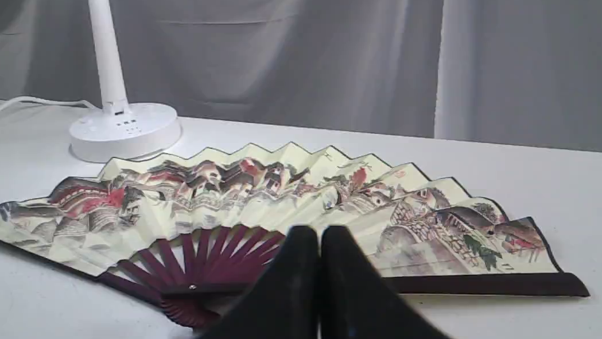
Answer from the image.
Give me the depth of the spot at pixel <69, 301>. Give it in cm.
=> 45.0
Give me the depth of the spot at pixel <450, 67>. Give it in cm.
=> 118.3
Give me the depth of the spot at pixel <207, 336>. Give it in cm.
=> 7.2
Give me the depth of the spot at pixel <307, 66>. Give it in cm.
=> 143.7
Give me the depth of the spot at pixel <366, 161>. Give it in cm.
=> 64.1
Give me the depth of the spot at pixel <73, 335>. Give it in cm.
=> 41.5
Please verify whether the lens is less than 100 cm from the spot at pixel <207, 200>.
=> Yes
